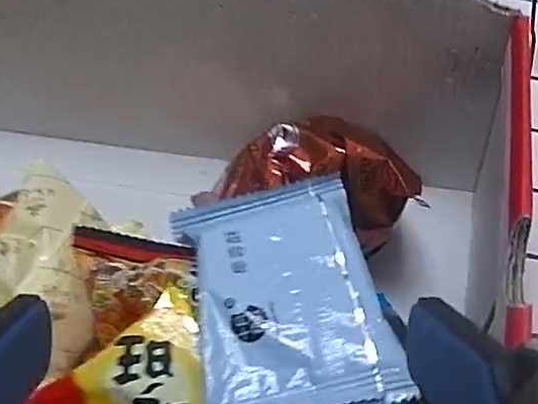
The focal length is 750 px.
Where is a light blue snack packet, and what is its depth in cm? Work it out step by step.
Location: (289, 313)
Endpoints: (198, 317), (374, 287)
Size in the image = sqrt((374 - 198)^2 + (317 - 287)^2) = 179 px
Physical size: about 5.4 cm
Distance from the camera = focal length * physical size / size in the image = 750 * 5.4 / 179 = 22.6 cm
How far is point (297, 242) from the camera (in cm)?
23.7
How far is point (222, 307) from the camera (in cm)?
22.3
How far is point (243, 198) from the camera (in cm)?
25.6
